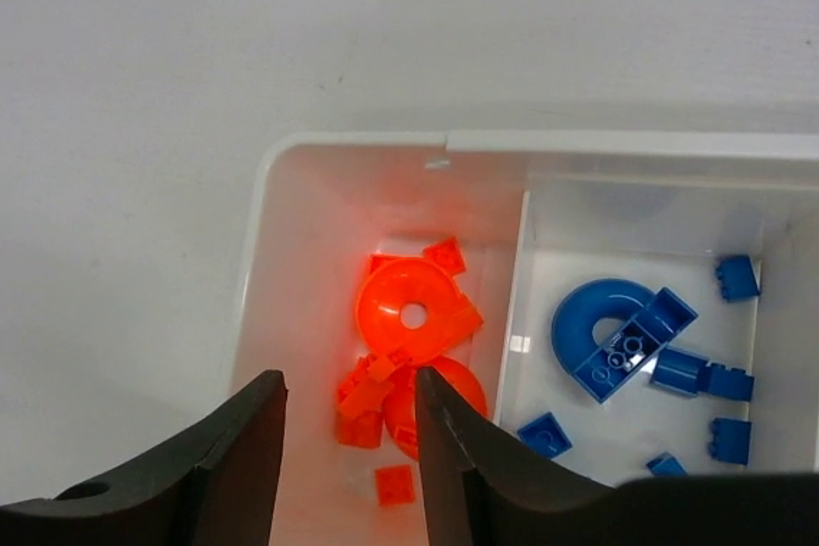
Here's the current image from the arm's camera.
What is the projected distance from the fingertips to the orange lego near [392, 479] along the approach direction, in mm? Number only.
=> 21
Is the orange lego near [392, 479] located on the left relative to the gripper in this image? Yes or no?
=> no
